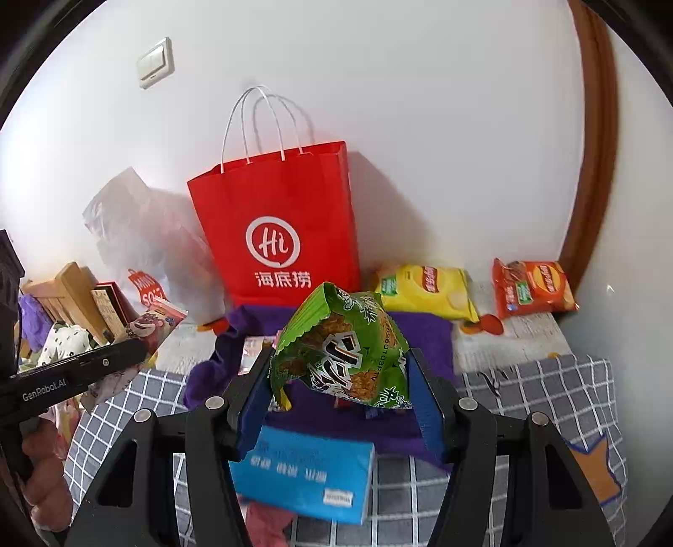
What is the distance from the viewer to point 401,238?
45.5 cm

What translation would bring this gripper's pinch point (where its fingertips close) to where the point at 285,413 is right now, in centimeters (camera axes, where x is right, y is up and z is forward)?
(-7.3, -12.8, 17.1)

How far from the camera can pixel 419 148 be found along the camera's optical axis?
0.352m

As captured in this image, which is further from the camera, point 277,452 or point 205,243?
point 205,243

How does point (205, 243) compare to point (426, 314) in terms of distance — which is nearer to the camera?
point (426, 314)

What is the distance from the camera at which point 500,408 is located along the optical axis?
26.5 centimetres

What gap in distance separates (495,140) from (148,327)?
50.9 centimetres

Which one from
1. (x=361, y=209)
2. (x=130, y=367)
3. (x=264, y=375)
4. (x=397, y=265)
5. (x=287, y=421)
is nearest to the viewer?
(x=264, y=375)

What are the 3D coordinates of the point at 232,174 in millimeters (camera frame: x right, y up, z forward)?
(-145, 147, 298)

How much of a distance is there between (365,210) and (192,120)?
1.168 ft

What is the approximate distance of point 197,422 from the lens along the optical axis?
0.062 m

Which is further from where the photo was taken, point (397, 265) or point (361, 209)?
point (397, 265)

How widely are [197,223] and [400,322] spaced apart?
43.0 centimetres

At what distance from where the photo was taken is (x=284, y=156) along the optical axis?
0.365m

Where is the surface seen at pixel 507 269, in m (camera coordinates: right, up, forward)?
(0.312, 0.032, 0.416)

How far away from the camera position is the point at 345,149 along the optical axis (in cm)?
34.0

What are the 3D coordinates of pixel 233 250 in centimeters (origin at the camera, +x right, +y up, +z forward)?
(-16.9, 5.6, 37.6)

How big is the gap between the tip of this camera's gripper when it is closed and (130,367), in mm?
159

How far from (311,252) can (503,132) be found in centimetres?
37.1

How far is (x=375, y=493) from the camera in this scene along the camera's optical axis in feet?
0.702

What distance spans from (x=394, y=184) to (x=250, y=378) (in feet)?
1.266

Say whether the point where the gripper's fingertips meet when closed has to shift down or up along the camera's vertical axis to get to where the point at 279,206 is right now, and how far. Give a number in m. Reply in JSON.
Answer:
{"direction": "up", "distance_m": 0.141}

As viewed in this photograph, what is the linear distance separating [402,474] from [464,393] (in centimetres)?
13.2

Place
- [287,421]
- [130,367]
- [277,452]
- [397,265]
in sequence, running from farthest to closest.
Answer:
1. [397,265]
2. [287,421]
3. [277,452]
4. [130,367]

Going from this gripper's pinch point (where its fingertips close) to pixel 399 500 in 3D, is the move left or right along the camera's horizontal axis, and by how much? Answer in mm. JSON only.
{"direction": "right", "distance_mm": 61}

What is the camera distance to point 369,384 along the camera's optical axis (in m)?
0.107

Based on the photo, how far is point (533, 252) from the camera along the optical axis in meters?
0.433
